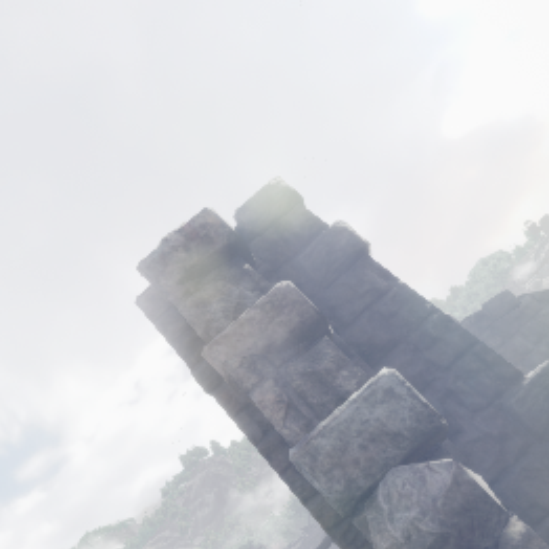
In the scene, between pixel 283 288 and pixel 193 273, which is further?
pixel 193 273

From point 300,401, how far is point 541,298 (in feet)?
42.8

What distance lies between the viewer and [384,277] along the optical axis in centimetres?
702

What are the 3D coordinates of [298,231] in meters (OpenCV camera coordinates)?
(0.23, -0.48, 7.36)

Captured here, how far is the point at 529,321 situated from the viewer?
15675mm

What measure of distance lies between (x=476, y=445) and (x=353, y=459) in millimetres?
3074

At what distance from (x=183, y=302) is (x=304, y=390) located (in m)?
1.23

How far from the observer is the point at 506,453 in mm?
6306

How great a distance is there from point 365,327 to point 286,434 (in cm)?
304

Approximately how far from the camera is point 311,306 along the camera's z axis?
4.47m

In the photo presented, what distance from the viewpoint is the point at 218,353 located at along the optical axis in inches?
176

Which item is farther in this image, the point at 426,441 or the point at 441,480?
the point at 426,441

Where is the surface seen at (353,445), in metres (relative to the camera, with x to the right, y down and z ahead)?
(0.40, 0.91, 3.71)

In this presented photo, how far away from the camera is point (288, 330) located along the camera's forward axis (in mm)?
4444

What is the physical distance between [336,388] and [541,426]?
2.98m

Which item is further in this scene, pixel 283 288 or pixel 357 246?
pixel 357 246

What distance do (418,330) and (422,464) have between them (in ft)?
11.5

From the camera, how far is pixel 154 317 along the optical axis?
7.01 m

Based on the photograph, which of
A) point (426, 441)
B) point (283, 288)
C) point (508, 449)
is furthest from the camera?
point (508, 449)

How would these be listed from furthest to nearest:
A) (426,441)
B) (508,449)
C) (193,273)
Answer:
(508,449) → (193,273) → (426,441)

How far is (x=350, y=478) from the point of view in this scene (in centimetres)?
366

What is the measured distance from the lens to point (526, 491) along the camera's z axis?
6.18 m

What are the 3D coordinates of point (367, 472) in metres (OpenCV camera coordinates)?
(0.47, 1.04, 3.66)
